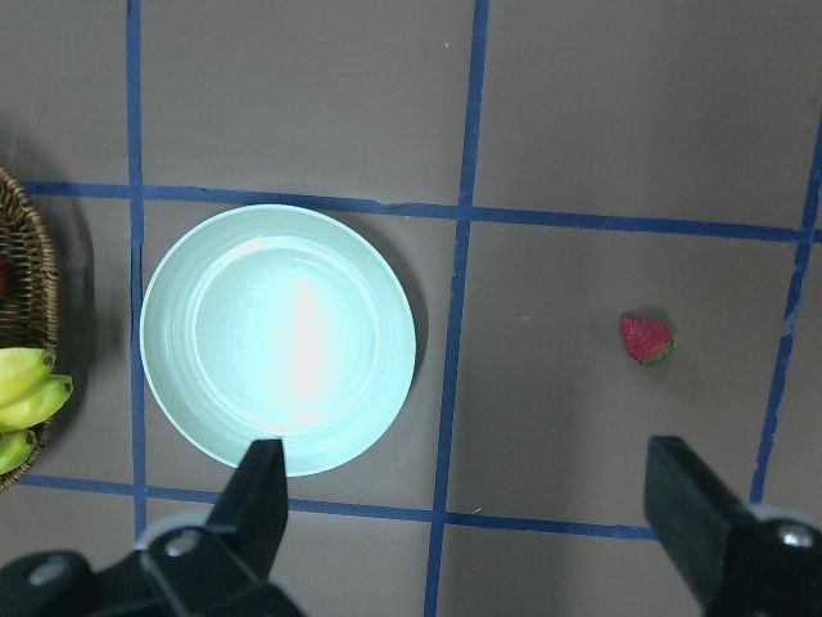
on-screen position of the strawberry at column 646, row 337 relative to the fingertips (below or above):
above
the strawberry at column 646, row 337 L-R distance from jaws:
right 14 centimeters
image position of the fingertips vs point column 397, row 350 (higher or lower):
lower
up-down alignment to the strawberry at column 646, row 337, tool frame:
down 3 centimeters
